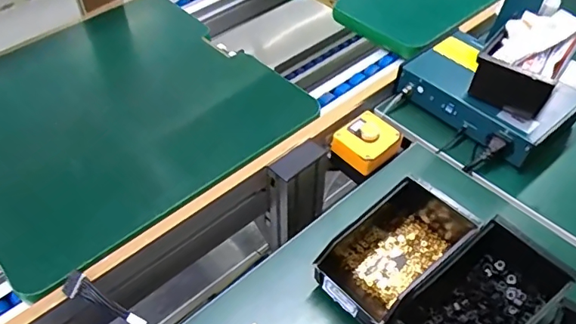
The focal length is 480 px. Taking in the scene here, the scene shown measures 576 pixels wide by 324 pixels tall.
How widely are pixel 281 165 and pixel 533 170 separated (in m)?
0.363

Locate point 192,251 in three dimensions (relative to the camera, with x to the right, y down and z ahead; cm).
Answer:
(-13.5, 12.5, 65.9)

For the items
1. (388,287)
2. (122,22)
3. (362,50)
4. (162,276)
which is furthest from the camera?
(362,50)

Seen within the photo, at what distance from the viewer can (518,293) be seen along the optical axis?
1.822 feet

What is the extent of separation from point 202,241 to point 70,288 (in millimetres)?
188

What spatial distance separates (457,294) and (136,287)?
0.398m

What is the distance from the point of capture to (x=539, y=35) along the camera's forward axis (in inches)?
28.80

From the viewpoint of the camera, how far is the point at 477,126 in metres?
0.733

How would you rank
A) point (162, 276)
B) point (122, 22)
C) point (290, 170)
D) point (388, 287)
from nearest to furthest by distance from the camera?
1. point (388, 287)
2. point (162, 276)
3. point (290, 170)
4. point (122, 22)

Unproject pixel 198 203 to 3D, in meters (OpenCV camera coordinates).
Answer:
(-0.119, 0.055, 0.624)

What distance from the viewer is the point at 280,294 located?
0.583m

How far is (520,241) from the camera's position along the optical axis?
57.3 centimetres

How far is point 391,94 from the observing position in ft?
2.606

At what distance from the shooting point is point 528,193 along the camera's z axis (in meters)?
0.686

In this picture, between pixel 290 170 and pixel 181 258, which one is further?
pixel 290 170

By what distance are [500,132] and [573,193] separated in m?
0.129

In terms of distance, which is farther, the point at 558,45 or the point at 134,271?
the point at 558,45

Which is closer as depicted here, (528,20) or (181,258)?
(181,258)

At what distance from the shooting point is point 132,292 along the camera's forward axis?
24.12 inches

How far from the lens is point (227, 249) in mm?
991

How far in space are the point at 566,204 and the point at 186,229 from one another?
51.7 cm

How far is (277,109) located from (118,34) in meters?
0.330

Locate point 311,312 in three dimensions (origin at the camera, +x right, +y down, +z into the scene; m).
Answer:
(0.028, 0.182, 0.574)
